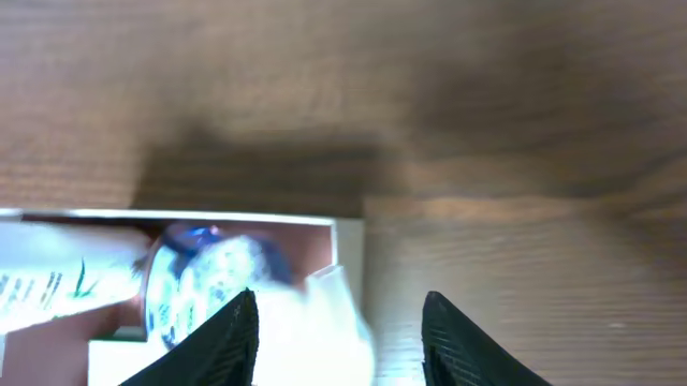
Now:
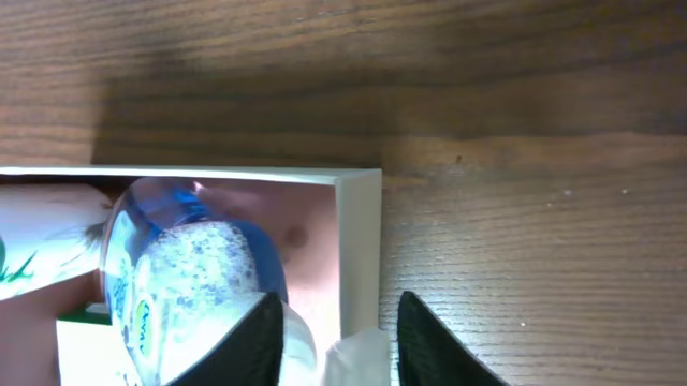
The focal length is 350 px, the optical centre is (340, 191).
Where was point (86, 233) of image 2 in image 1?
[133, 264]
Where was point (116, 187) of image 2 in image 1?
[155, 229]
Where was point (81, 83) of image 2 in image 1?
[127, 149]
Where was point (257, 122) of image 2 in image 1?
[267, 183]
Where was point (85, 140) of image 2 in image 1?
[126, 194]
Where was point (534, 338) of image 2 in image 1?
hidden
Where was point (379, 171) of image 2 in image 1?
[362, 220]
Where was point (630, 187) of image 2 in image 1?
[539, 234]
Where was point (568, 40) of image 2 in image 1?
[490, 131]
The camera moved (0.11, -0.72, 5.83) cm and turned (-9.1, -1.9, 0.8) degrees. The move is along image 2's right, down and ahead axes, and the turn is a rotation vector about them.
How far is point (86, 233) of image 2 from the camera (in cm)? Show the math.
Same point in image 1: (133, 264)
Lens distortion: small
Corrected for the turn = (133, 264) rotated by (9.1, 1.9, -0.8) degrees = (153, 209)
Parallax in x = 153 - 86 = 67 px
Pixels from centre = 153 - 340 = -187 px
Depth = (focal length * move right - pixels from centre * move ahead) / parallax = (350 * 0.11 - (-187) * 5.83) / 67 = (38.5 - (-1090.21)) / 67 = 1128.71 / 67 = 16.8 cm
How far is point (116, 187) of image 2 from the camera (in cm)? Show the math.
Same point in image 1: (155, 229)
Lens distortion: small
Corrected for the turn = (155, 229) rotated by (9.1, 1.9, -0.8) degrees = (171, 176)
Parallax in x = 171 - 116 = 55 px
Pixels from centre = 171 - 340 = -169 px
Depth = (focal length * move right - pixels from centre * move ahead) / parallax = (350 * 0.11 - (-169) * 5.83) / 55 = (38.5 - (-985.27)) / 55 = 1023.77 / 55 = 18.6 cm
